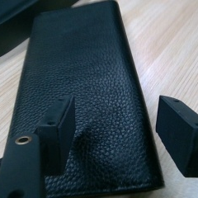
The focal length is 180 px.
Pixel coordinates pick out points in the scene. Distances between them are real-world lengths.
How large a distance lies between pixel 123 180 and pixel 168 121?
0.115 ft

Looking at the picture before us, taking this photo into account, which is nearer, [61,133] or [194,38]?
[61,133]

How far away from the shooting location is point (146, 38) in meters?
0.184

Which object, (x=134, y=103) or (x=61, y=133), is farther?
(x=134, y=103)

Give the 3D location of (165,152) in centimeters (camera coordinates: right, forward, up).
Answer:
(4.3, 11.6, -3.5)

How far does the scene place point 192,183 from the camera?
10.7 centimetres

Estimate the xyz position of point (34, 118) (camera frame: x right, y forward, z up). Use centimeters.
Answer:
(-4.1, 11.2, -1.2)

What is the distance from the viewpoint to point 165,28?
0.188 meters

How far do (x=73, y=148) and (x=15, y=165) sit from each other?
0.044m

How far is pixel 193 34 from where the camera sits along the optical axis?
17.8 centimetres

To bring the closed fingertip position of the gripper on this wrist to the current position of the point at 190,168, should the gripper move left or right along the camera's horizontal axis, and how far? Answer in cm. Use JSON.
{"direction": "right", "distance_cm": 2.7}

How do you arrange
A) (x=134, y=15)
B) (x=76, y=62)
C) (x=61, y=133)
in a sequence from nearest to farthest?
(x=61, y=133)
(x=76, y=62)
(x=134, y=15)

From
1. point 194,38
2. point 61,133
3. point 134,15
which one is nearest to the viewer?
point 61,133

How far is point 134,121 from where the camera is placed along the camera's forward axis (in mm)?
99

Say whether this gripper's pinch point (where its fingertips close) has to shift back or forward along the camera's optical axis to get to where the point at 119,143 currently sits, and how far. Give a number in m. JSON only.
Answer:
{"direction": "back", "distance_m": 0.021}

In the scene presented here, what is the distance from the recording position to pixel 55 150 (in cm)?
7.0

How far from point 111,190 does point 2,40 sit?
0.183m

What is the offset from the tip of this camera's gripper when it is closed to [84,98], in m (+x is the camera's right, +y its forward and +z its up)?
(-0.019, 0.004, 0.008)

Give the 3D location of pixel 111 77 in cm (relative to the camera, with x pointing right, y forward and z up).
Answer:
(0.8, 12.7, 1.5)

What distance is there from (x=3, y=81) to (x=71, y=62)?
0.077 meters

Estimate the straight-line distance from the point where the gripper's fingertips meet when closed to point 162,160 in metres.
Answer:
0.046

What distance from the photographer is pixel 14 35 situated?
0.640 ft

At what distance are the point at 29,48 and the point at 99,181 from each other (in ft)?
0.465

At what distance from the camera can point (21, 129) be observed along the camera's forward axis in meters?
0.107

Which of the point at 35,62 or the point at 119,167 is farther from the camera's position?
the point at 35,62

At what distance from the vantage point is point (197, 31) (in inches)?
7.05

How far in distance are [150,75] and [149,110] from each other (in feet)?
0.115
